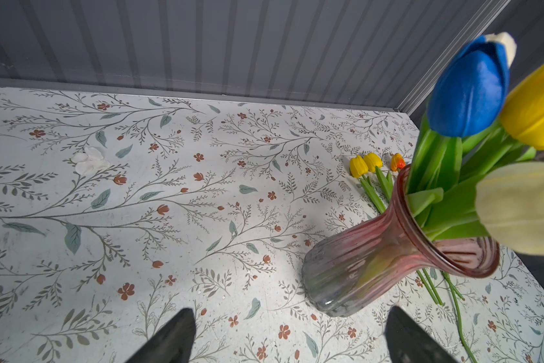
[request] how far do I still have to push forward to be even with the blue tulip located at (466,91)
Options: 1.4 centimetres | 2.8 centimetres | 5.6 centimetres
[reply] 5.6 centimetres
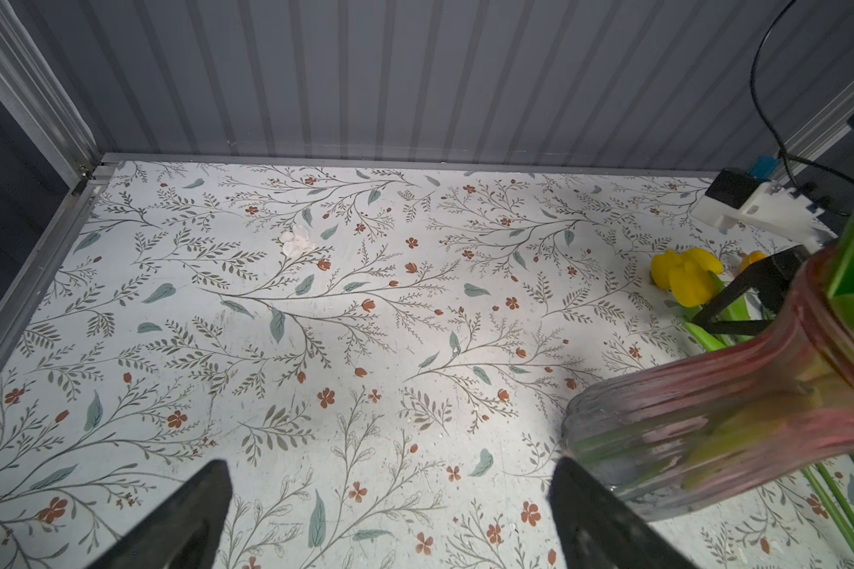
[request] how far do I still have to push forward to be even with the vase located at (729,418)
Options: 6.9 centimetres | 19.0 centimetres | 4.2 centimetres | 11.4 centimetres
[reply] 6.9 centimetres
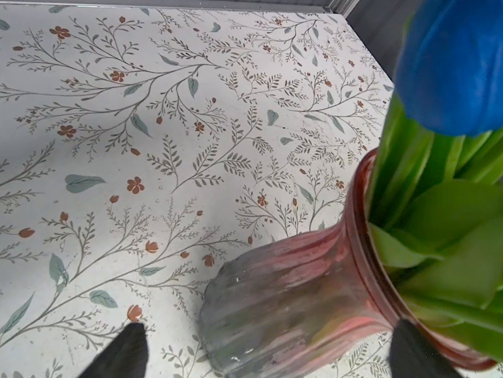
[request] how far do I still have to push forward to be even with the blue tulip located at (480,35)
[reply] 0.8 centimetres.
